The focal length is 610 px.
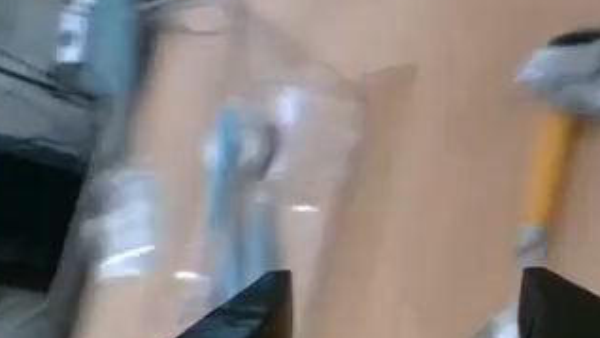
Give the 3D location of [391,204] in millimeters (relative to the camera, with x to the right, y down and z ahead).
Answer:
(51, 20, 335)

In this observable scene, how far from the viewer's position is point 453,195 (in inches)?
12.00

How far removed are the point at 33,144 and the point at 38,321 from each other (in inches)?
29.98

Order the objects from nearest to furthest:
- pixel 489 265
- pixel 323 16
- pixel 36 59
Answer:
pixel 489 265
pixel 323 16
pixel 36 59

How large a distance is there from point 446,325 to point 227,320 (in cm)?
22.6

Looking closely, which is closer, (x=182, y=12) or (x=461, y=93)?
(x=461, y=93)

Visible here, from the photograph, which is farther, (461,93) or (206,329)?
(461,93)

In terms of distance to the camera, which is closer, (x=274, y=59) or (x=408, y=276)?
(x=408, y=276)

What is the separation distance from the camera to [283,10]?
1.546ft

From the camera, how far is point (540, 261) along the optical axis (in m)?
0.260

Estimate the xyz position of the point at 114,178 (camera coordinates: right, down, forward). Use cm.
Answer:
(-17.9, 1.0, 60.7)

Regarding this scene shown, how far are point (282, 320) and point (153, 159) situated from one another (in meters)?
0.486

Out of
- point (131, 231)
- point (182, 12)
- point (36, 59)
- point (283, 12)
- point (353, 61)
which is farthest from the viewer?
point (36, 59)

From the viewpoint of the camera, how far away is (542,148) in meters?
0.268

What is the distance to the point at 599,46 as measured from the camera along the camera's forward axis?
9.82 inches

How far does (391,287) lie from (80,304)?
0.375 m

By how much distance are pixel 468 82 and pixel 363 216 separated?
9.4 centimetres

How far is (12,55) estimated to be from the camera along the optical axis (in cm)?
327.8

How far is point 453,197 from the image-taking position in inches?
11.98

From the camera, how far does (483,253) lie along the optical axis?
28.2cm

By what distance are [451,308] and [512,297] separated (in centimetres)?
3.3

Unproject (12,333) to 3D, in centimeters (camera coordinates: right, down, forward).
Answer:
(-128.5, 73.8, 278.8)

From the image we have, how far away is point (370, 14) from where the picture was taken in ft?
1.298
